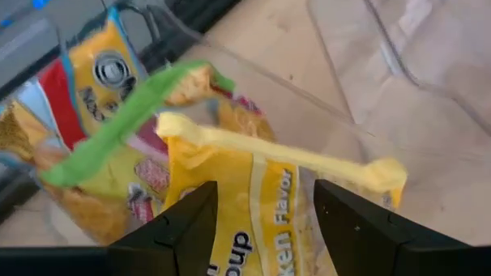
Prompt: Does the robot need to move its hand up or down, as its camera sees things, to point at the green-edged packet near [117, 140]?
Response: up

Prompt: How far away along the pointing direction is the green-edged packet near [117, 140] from the gripper fingertips (centimeters)? Number only.
Response: 1.9

Prompt: What's the distance to the yellow chicken-flavor soup packet near [245, 188] from the camera position (centimeters)? Number only.
Response: 10.7

Prompt: Left of the end effector or right of it, where's the green-edged packet near [117, 140]?
Response: left

